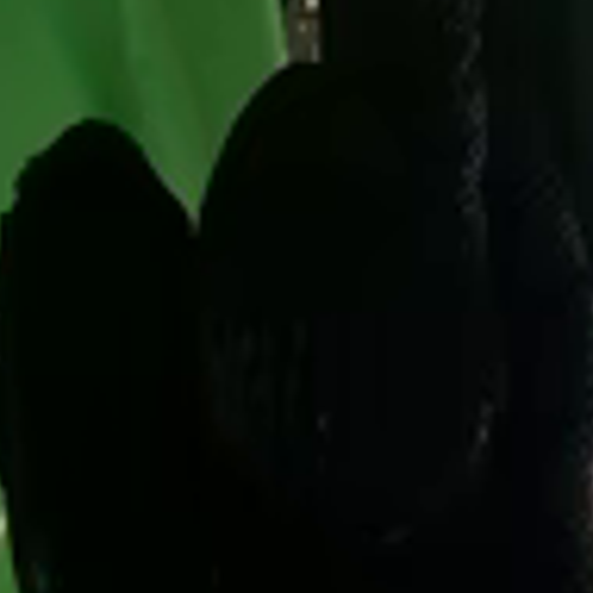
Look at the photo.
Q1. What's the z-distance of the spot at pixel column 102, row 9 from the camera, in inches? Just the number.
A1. 51.7

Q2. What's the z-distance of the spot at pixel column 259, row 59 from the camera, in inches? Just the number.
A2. 56.6

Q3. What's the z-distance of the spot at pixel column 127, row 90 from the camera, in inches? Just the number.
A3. 53.3

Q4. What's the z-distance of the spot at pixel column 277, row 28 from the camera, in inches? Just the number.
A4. 57.4

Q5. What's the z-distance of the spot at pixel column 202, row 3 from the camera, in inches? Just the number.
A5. 54.8

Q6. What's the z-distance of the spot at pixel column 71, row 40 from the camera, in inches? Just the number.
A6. 50.4

